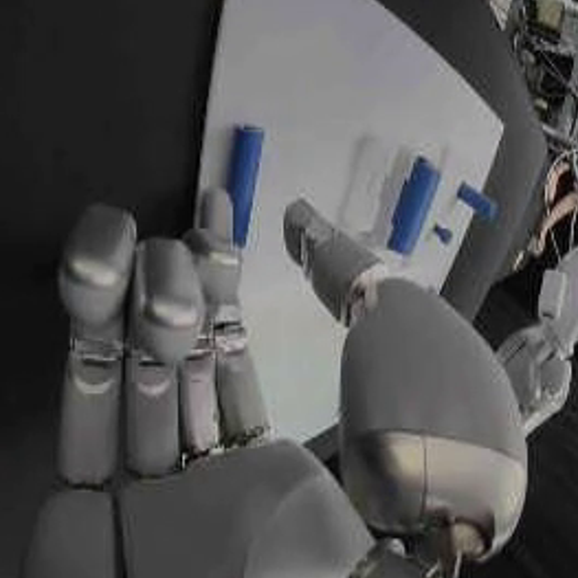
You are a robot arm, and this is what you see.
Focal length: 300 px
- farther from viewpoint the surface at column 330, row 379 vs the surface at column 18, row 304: the surface at column 330, row 379
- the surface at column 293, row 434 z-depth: 0.345 m
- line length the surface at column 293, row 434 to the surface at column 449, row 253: 0.273 m
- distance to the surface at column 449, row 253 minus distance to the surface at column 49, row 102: 0.277 m
